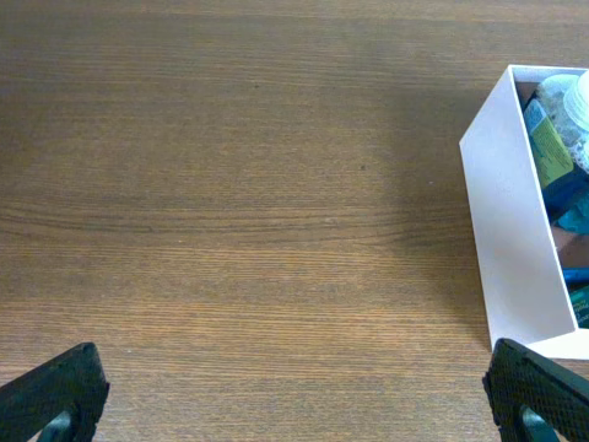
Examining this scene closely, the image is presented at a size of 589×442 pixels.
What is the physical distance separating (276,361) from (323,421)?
50 mm

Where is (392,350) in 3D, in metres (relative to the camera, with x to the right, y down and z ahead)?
(0.071, 0.094, 0.286)

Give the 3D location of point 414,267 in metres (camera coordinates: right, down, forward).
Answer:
(0.095, 0.037, 0.315)

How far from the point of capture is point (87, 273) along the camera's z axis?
1.015 feet

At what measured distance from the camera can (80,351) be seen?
0.09m

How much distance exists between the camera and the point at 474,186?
1.091 feet

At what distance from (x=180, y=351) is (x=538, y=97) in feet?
1.01

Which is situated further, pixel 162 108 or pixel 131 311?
pixel 162 108

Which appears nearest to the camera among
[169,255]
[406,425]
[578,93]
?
[578,93]

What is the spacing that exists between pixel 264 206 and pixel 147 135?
0.434 feet

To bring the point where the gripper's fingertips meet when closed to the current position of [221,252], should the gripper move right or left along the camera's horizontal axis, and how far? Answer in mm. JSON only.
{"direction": "left", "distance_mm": 58}

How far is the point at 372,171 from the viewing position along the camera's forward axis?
354 millimetres

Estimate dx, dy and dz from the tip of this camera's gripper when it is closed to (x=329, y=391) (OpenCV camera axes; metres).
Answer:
(0.024, 0.083, 0.179)

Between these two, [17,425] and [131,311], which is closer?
[17,425]

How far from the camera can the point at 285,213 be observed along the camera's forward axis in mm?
335

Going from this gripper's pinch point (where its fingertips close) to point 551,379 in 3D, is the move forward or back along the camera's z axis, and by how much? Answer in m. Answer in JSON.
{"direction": "back", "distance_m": 0.023}

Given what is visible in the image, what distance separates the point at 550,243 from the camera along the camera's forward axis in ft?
0.73

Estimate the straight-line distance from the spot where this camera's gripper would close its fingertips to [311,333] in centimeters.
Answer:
20.2

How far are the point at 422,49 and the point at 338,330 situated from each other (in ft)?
1.03

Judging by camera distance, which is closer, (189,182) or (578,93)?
(578,93)

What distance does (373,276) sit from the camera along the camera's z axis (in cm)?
31.1

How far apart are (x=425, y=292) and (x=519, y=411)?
0.753ft

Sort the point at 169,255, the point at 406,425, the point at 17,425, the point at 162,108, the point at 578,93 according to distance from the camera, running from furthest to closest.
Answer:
the point at 162,108 > the point at 169,255 > the point at 406,425 > the point at 578,93 > the point at 17,425

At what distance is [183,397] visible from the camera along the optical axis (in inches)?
10.69

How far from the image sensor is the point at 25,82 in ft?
1.30

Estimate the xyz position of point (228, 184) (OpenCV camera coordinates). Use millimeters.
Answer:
(-57, -31, 346)

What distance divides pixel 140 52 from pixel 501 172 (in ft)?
1.20
